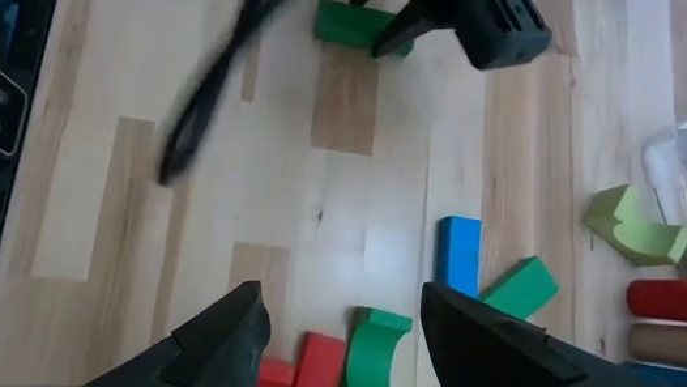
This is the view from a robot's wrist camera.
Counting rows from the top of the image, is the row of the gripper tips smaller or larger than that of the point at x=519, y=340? smaller
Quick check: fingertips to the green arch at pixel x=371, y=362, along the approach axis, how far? 12.0cm
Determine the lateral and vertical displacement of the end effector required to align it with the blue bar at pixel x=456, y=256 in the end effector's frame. right by 9.0cm / down by 6.4cm
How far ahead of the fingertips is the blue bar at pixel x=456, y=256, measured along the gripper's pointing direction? 16.7cm
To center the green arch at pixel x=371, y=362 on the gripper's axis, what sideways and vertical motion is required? right by 2.9cm / down by 11.5cm
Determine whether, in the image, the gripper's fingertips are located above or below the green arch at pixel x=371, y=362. above
